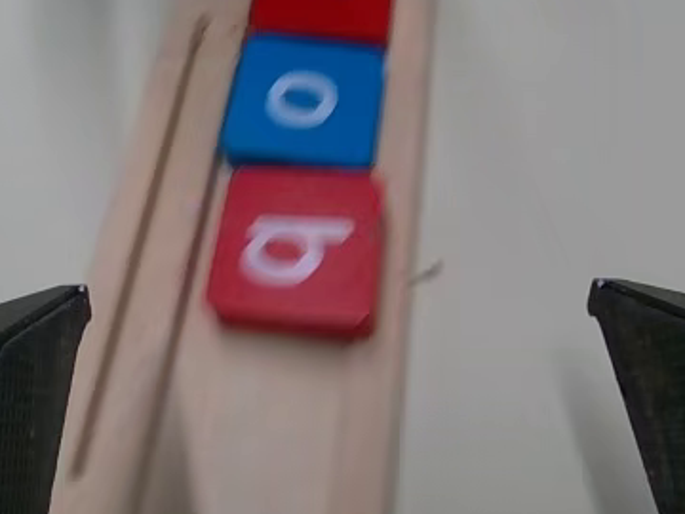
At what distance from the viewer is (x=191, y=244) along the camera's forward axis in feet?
0.481

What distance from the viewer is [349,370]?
0.138m

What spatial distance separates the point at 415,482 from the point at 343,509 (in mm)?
13

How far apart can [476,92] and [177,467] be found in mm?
102

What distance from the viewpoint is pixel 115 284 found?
142 mm

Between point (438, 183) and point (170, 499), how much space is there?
81 mm

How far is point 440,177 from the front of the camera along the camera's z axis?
0.520ft

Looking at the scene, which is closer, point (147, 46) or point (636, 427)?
point (636, 427)

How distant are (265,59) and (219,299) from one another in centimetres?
5.5

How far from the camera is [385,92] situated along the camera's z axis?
163 mm

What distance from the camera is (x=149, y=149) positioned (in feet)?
0.515

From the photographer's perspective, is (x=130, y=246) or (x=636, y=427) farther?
(x=130, y=246)

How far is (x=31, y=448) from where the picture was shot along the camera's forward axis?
0.255 feet

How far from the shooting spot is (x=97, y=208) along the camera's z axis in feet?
0.498

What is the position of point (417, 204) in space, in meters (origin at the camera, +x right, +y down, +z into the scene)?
(0.015, -0.011, 0.155)

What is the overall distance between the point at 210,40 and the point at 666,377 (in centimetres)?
12.4

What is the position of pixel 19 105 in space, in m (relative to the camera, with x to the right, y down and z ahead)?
(-0.075, -0.035, 0.167)

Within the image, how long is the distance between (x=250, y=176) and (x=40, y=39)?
0.240 ft

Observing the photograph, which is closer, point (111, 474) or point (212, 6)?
point (111, 474)

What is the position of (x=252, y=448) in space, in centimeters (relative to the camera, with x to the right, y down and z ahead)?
(-1.6, 3.3, 13.1)

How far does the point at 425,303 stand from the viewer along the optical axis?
14.5 centimetres
